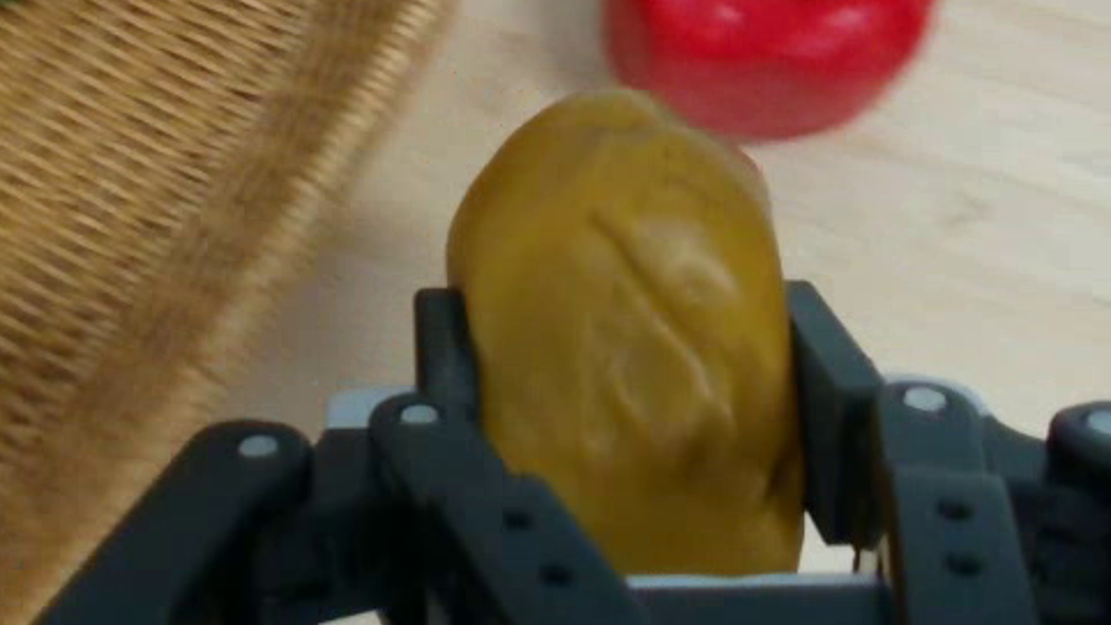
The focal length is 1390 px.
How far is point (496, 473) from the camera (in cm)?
13.0
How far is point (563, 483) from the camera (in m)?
0.17
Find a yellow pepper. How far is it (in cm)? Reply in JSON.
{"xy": [614, 264], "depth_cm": 17.0}
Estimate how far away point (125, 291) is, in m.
0.35
